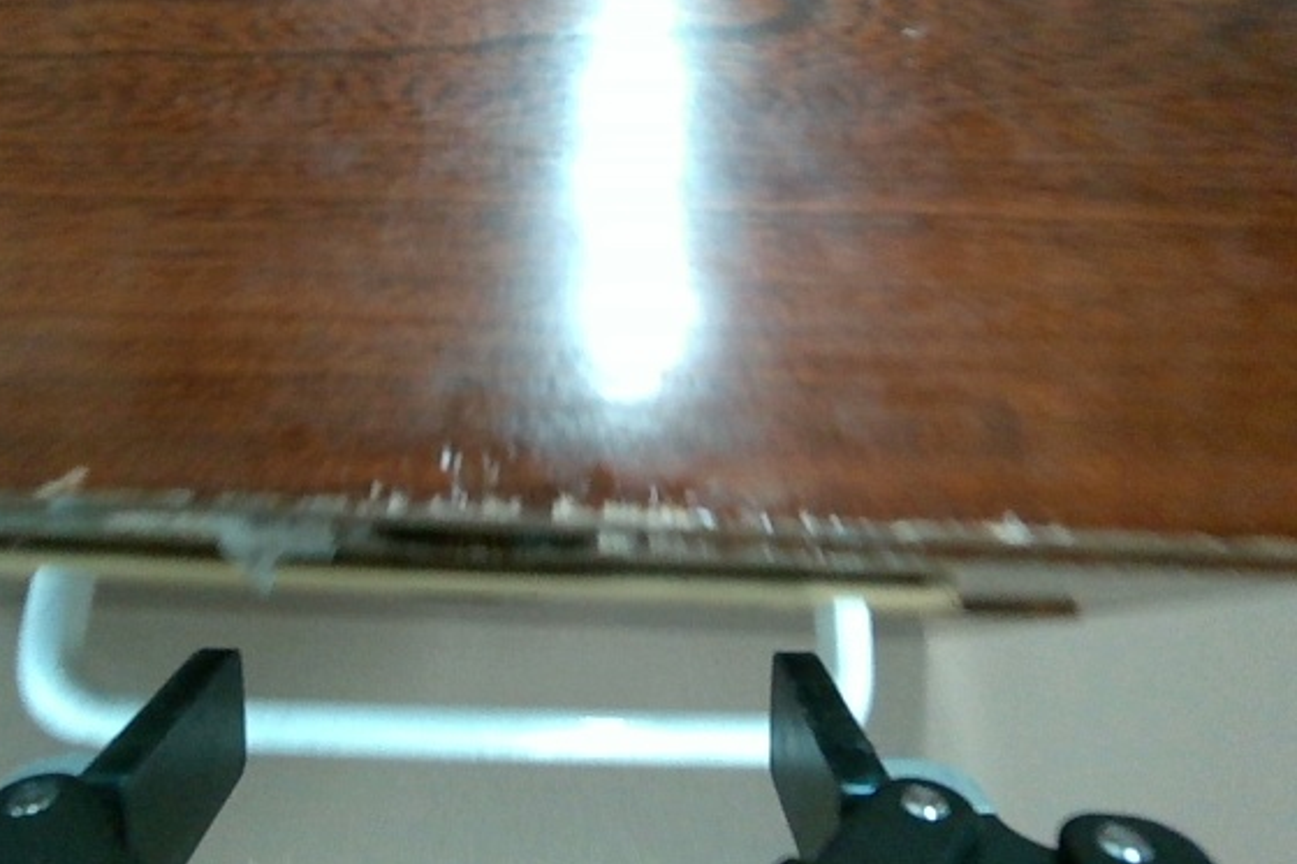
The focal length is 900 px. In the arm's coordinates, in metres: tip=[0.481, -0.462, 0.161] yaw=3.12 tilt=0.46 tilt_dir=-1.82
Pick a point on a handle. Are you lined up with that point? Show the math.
Handle: pixel (70, 709)
Spot straight below the gripper: (485, 699)
Offset right in the image ≈ -0.079 m
Offset up in the image ≈ -0.002 m
Image right, in the arm's axes = (cos(yaw), sin(yaw)) = (cos(3.12), sin(3.12)) = (-1.000, 0.022)
Image up, in the arm's axes = (-sin(yaw), cos(yaw)) = (-0.022, -1.000)
Move = offset right * image right + offset up * image up = -0.079 * (-1.000, 0.022) + (-0.002) * (-0.022, -1.000) = (0.079, 0.000) m
New position = tip + move = (0.481, -0.462) + (0.079, 0.000) = (0.560, -0.462) m
Distance to move = sqrt(0.079^2 + 0.000^2) = 0.079 m
Lined up (within 0.02 m)? 0.079 >= 0.02, so no
